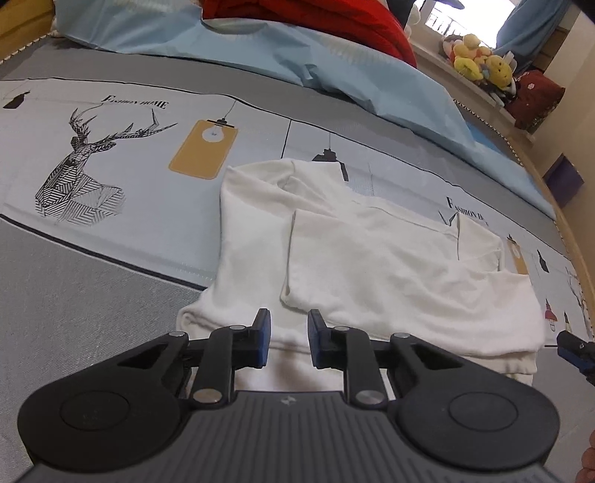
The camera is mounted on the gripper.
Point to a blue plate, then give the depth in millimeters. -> no blue plate visible
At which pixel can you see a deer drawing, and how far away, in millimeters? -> (80, 167), 247 mm
